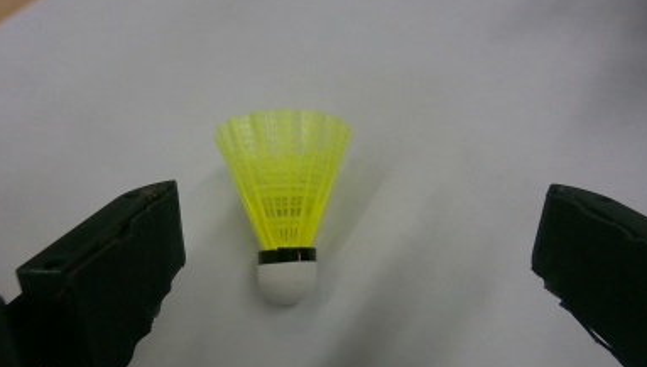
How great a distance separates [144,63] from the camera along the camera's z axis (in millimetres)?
250

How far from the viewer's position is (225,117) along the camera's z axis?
224mm

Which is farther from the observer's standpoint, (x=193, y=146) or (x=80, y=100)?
(x=80, y=100)

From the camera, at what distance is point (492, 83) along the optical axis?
0.737 ft

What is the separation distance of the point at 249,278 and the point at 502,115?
0.169m

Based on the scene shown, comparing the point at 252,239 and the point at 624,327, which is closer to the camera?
the point at 624,327

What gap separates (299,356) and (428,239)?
81 mm

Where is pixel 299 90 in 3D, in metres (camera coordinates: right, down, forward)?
(-0.015, -0.059, 0.230)

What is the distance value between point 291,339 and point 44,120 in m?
0.208

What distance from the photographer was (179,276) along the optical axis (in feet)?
0.587

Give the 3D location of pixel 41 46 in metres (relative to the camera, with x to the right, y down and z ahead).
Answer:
(-0.207, -0.100, 0.265)

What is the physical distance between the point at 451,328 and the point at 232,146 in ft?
0.411

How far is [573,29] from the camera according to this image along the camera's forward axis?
0.242m

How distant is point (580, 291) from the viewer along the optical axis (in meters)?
0.075

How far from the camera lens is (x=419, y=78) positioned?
23.0 cm

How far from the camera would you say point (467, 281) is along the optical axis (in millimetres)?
171

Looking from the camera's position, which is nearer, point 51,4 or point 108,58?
point 108,58
